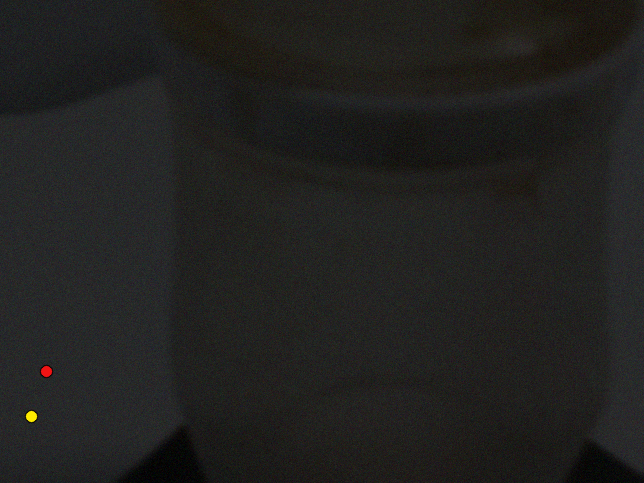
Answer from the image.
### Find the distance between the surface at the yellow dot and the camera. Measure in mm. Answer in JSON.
{"value_mm": 184}

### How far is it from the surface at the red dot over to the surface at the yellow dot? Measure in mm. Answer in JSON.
{"value_mm": 15}

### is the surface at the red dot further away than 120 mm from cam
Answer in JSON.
{"value": true}

